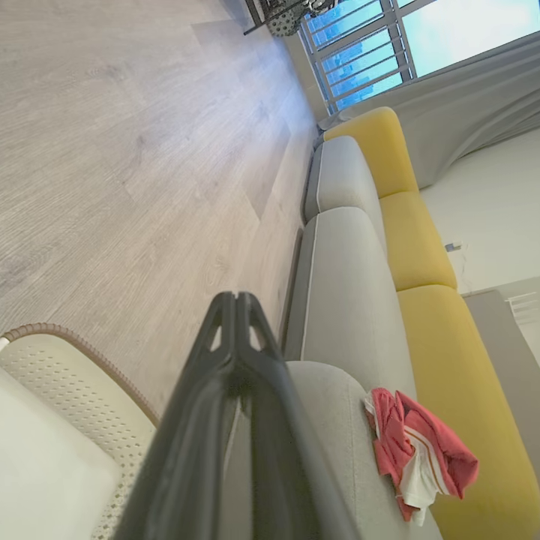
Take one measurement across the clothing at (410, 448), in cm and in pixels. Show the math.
Physical size ≈ 13.7 cm
Opposite edges: (378, 468), (447, 426)
Size in the image = √((447 - 378)² + (468 - 426)²) = 81 px
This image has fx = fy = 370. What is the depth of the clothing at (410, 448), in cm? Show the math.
Depth = focal length · physical size / size in the image = 370 · 13.7 / 81 = 62.6 cm
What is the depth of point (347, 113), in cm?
340.9
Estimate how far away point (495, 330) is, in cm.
189.9
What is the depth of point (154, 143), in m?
0.945
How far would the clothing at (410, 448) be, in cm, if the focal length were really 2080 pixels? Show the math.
Depth = focal length · physical size / size in the image = 2080 · 13.7 / 81 = 351.8 cm
